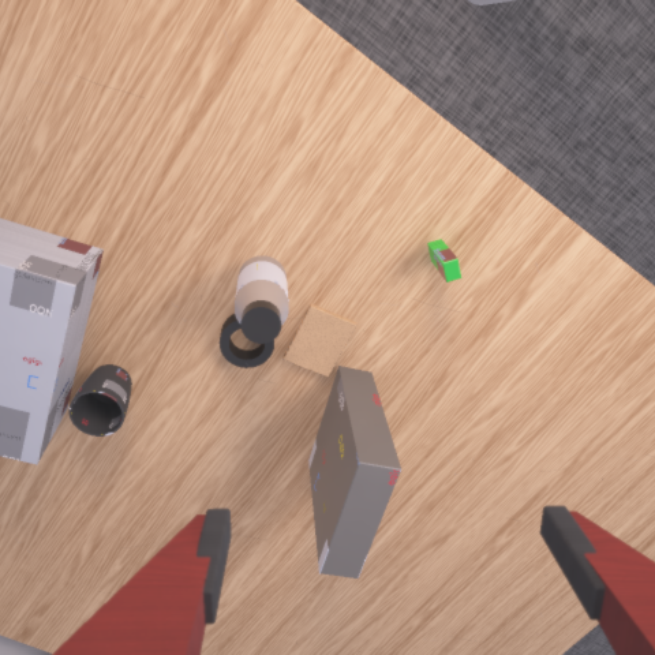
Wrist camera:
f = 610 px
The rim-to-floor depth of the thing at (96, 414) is 4.5 centimetres.
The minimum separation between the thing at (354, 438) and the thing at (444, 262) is 12.1 centimetres.
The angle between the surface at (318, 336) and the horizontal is 0°.
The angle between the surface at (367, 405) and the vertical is 0°.
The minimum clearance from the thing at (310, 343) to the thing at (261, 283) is 2.8 centimetres.
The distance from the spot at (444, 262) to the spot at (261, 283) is 14.6 centimetres.
